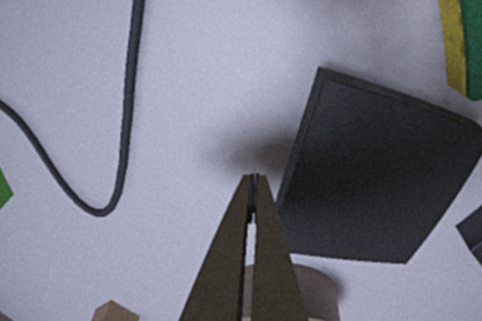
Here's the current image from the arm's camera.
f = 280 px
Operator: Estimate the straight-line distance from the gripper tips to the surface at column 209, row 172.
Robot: About 3.8cm
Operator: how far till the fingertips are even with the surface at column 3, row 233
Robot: About 2.0cm
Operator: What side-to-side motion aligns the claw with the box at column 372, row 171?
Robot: 6.0cm right
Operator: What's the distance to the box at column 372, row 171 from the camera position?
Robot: About 14.0cm
